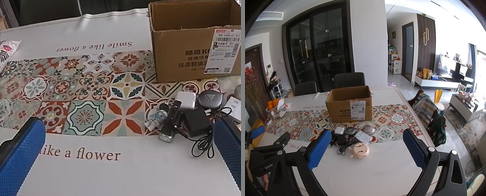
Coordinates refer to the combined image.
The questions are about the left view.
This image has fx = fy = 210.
* **distance camera to point (34,76):** 61.0 cm
* **d(the open cardboard box at (202,39), point (199,88)):** 12.6 cm
* **extra depth of point (199,88) over point (235,150):** 37.8 cm
* **point (57,88)–point (34,76) distance:** 11.9 cm
* **3D dist point (119,171) to point (187,116):** 16.9 cm
